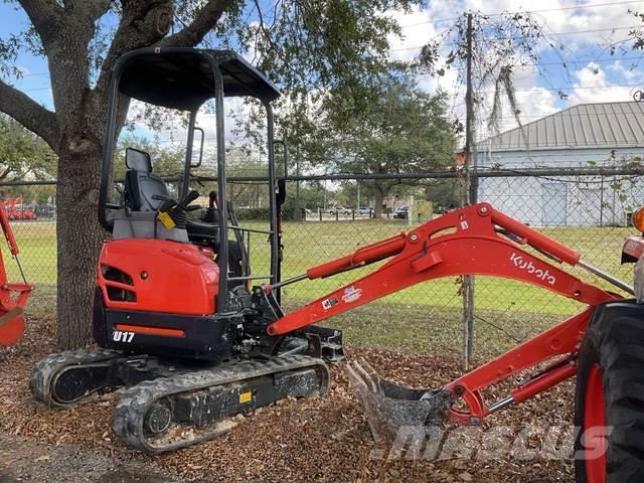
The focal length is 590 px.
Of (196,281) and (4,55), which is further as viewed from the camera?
(4,55)

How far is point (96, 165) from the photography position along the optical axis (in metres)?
6.21

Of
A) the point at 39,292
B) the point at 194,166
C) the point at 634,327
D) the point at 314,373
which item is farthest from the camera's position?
the point at 39,292

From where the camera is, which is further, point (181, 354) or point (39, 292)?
point (39, 292)

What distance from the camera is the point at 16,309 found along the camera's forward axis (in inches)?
247

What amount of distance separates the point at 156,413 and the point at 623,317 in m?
2.93

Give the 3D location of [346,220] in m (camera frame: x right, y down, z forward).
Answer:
(0.41, -0.34, 9.71)

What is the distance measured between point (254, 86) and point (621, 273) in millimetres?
6595

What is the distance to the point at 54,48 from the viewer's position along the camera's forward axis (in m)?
6.33

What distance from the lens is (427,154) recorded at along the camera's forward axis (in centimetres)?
3334

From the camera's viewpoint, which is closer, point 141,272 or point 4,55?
point 141,272

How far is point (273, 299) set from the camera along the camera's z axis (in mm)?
4832

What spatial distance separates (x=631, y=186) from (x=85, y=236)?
5.51m

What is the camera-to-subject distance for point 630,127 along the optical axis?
8.37 meters

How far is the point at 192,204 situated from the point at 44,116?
254 cm

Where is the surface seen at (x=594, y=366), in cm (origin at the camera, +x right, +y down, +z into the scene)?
(130, 60, 281)

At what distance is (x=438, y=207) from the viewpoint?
7004mm

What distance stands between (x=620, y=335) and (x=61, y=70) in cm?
597

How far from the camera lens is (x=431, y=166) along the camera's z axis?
30031 millimetres

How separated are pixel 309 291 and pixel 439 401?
6.83m

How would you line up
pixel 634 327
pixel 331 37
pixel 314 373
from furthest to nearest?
pixel 331 37, pixel 314 373, pixel 634 327

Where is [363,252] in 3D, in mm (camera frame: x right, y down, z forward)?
(299, 76, 4203)

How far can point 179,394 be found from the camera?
4156mm
